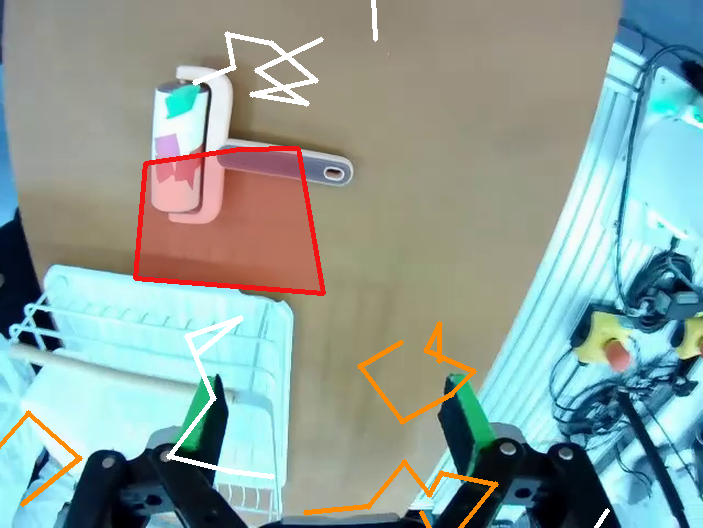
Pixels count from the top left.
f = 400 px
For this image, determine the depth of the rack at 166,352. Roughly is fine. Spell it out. Four hundred sixty millimetres.
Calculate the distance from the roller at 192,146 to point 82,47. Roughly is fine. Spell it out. One hundred sixty-nine millimetres.
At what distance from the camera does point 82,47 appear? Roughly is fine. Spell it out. Two hundred sixty-nine millimetres.
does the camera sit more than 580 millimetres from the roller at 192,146 No.
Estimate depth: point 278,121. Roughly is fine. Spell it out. Three hundred twenty-four millimetres.
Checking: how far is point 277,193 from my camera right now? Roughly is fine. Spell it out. Three hundred sixty-one millimetres.
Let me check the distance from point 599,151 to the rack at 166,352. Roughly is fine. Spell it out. Six hundred three millimetres.
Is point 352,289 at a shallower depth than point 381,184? No.
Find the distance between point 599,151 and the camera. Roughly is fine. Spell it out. Four hundred seventeen millimetres.
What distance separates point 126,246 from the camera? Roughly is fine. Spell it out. Three hundred ninety-two millimetres.
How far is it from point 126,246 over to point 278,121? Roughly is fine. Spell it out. Two hundred twenty-three millimetres.
